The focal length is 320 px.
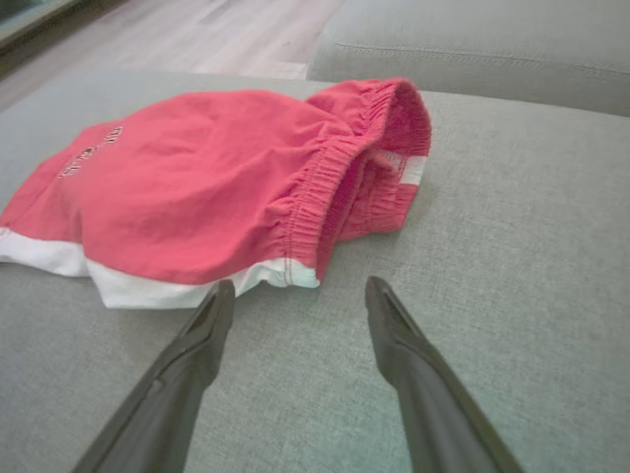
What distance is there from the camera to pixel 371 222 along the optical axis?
194 millimetres

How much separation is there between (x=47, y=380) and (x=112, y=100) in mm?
343

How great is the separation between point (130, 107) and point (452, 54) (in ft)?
1.372

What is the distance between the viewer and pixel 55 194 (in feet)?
0.785

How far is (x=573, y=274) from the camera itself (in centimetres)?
18.2

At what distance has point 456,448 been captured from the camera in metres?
0.056

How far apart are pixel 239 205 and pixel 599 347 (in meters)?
0.194

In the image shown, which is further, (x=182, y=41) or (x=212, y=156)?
(x=182, y=41)

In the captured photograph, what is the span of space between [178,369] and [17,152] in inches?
16.60

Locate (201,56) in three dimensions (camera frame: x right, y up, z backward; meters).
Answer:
(-0.471, 0.743, -1.356)

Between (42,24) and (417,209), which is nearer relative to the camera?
(417,209)

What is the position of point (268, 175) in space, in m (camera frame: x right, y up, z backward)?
(-0.026, 0.033, -0.181)

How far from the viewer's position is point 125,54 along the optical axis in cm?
147.7

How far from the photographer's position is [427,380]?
70mm

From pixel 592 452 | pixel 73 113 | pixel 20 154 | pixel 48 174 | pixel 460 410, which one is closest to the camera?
pixel 460 410

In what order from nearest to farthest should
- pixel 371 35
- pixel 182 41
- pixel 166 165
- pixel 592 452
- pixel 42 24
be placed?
1. pixel 592 452
2. pixel 166 165
3. pixel 371 35
4. pixel 182 41
5. pixel 42 24

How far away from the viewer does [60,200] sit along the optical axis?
230mm

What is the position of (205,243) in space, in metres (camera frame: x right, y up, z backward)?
(-0.057, -0.004, -0.167)

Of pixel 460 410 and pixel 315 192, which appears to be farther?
pixel 315 192

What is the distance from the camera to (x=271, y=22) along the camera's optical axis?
4.921ft

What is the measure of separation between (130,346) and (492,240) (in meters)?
0.226

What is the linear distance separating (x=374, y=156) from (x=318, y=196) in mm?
42

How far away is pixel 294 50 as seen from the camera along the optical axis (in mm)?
1291
